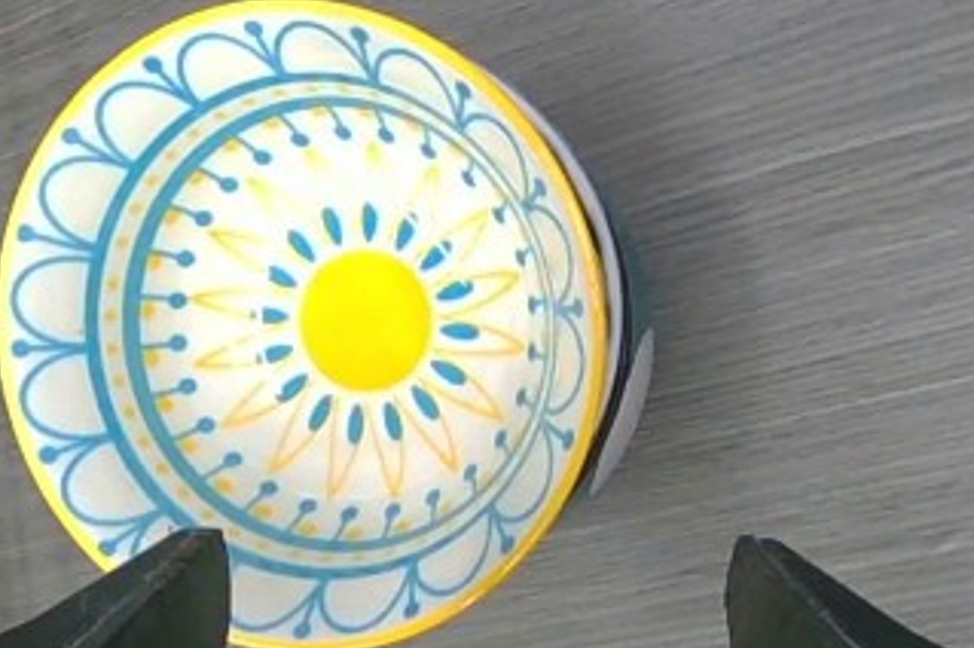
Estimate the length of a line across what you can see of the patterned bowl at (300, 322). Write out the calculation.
True size ≈ 12.2 cm
Opposite edges: (31, 167), (578, 478)
Size in pixels = √((578 − 31)² + (478 − 167)²) = 629 px
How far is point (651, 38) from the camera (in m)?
0.323
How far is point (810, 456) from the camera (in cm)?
30.4
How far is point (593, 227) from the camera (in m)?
0.217
